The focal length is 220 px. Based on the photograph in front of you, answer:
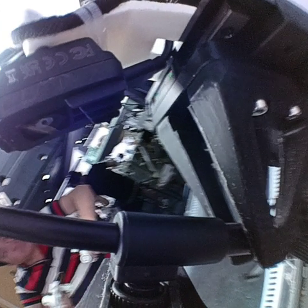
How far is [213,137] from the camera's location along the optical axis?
0.078 metres

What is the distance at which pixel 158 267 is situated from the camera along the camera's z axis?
0.068 metres

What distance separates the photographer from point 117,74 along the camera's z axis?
6.7 cm

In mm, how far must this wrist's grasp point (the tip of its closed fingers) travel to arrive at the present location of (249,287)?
390

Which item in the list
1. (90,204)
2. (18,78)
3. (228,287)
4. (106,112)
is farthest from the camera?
(90,204)

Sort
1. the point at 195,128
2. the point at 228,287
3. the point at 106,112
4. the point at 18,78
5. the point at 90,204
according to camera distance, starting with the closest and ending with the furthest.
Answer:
the point at 18,78
the point at 106,112
the point at 195,128
the point at 228,287
the point at 90,204

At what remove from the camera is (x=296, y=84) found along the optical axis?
0.255 ft

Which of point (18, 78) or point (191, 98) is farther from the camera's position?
point (191, 98)

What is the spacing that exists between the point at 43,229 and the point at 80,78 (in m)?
0.049

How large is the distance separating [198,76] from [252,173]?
1.60 inches

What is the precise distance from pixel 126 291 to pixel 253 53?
0.096 m

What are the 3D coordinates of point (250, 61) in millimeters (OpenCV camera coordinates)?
(36, -34, 71)

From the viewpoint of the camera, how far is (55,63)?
2.42 inches

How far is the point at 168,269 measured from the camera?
0.069 meters

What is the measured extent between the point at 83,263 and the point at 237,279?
711 millimetres

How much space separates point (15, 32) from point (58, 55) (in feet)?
0.073

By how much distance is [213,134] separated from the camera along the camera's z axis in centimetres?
7.8

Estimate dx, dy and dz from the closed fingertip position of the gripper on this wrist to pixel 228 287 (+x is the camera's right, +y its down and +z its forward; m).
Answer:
(0.174, 0.240, 0.311)

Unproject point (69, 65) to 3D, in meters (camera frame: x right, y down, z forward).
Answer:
(-0.027, -0.028, 0.063)

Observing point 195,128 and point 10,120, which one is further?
point 195,128

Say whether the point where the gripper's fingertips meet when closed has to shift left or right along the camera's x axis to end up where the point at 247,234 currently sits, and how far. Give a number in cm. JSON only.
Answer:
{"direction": "right", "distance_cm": 4.3}

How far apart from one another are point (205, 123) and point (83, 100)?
1.72 inches

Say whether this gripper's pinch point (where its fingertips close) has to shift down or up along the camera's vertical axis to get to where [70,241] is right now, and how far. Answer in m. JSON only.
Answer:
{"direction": "up", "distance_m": 0.025}

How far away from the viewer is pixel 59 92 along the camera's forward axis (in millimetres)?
61

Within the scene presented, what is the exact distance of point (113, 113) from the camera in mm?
81

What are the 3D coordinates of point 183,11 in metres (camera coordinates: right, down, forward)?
(0.013, -0.057, 0.075)

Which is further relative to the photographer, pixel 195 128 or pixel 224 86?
pixel 195 128
